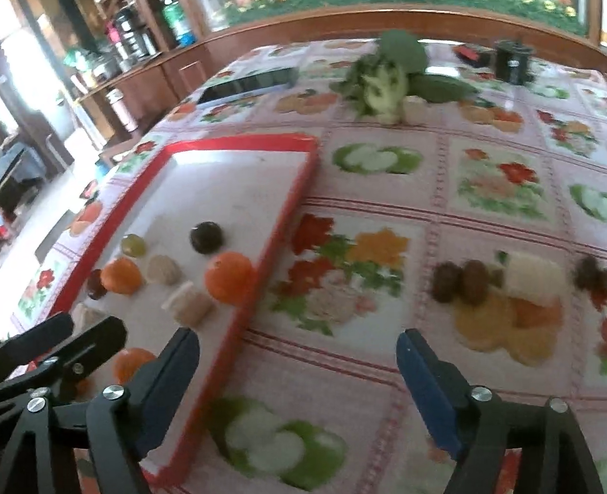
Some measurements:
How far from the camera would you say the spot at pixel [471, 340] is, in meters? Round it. 0.15 meters
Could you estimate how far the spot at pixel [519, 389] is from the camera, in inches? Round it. 5 inches
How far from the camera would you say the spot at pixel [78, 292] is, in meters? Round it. 0.24 meters
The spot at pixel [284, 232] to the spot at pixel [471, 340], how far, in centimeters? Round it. 15 centimeters
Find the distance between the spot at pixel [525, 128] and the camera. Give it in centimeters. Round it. 25 centimeters
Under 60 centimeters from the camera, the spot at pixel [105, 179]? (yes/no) yes
